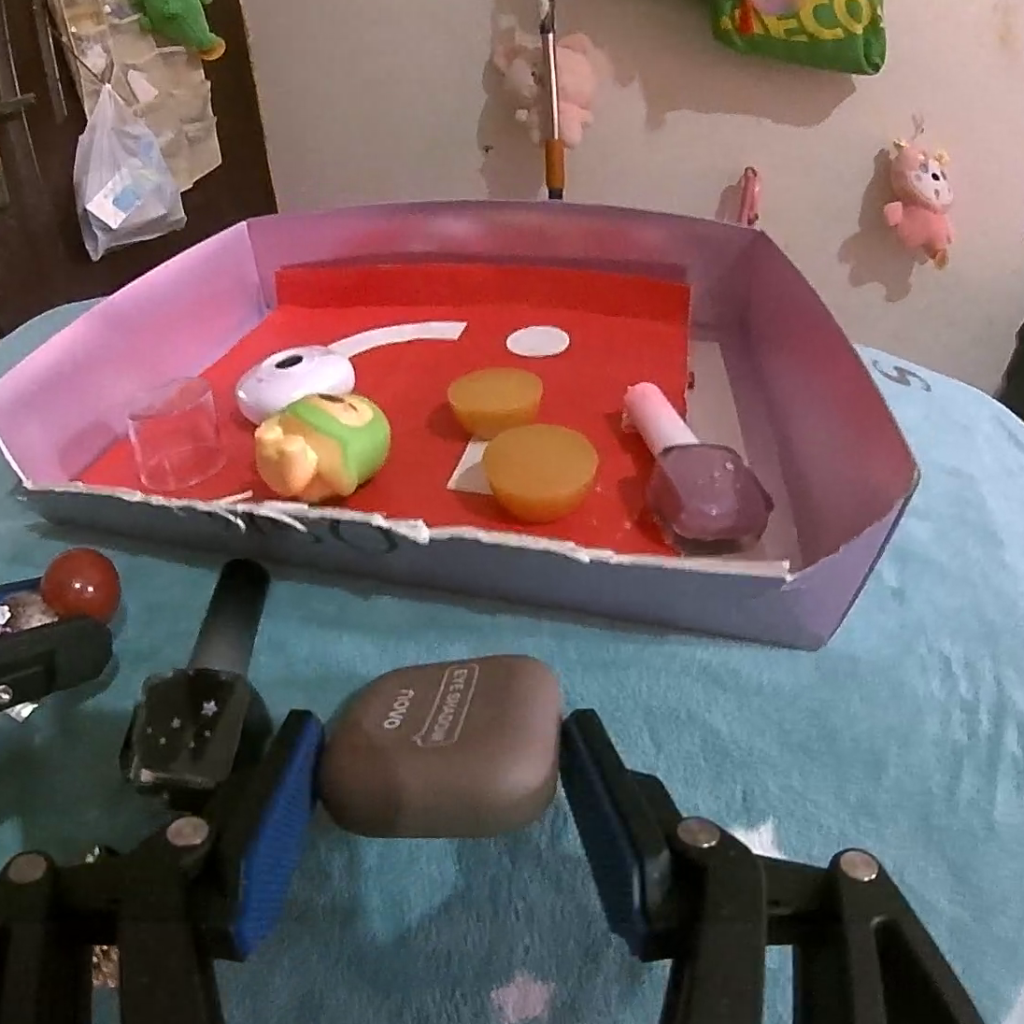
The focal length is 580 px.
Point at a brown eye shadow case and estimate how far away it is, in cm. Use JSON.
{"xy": [438, 746], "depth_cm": 10.5}
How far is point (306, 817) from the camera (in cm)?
10.2
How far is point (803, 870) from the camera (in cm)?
6.8
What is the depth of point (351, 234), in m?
0.287
